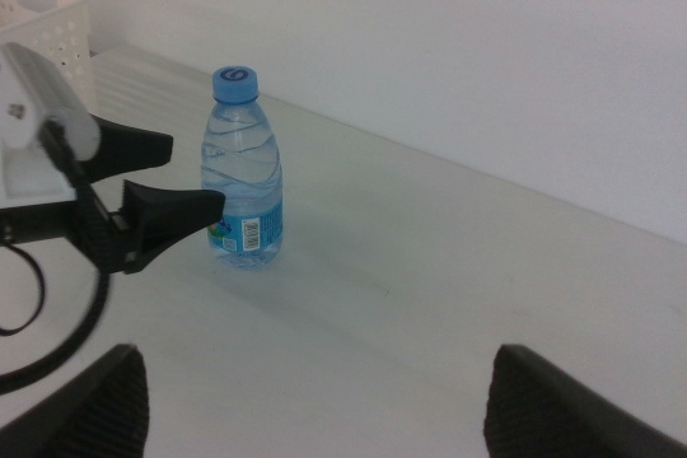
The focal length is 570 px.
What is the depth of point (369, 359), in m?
0.428
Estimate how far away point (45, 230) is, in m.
0.317
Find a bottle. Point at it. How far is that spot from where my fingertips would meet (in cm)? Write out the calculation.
Where the fingertips would meet: at (321, 383), depth ≈ 11.9 cm
Bottle: at (241, 150), depth ≈ 40.2 cm
Forward = object depth - fingertip depth = 40.2 - 11.9 = 28.3 cm
Right of the fingertips ≈ -4.0 cm
Down from the fingertips ≈ -8.7 cm
Straight-line distance = √(forward² + right² + down²) = √(28.3² + (-4.0)² + (-8.7)²) = 29.9 cm
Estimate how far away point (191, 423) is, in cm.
38.8
